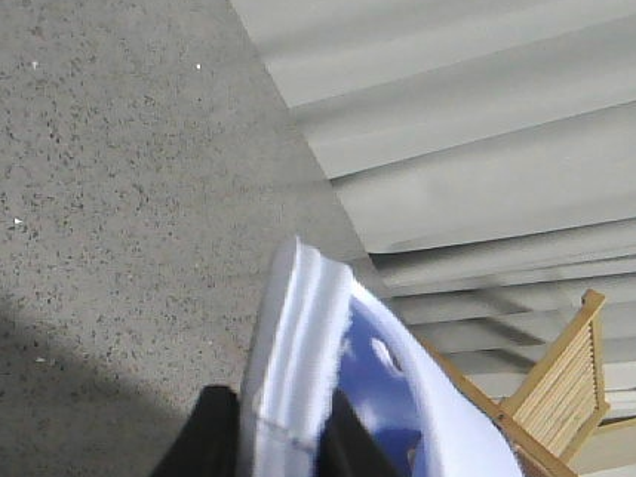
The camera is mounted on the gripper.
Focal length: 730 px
The spot at [562, 387] is how far from the camera in cm? Roughly is fine.
105
Which of the spot at [104, 329] and the spot at [555, 179] is the camera farther from?
spot at [555, 179]
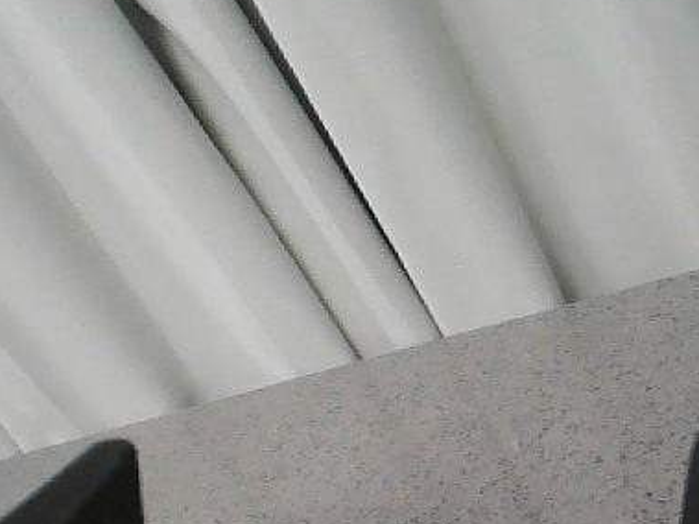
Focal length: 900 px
The spot at [4, 288] is how far from the camera in cm? Roughly is fine.
76
Which of the spot at [532, 24] and the spot at [21, 89] is the camera farther from?
spot at [21, 89]
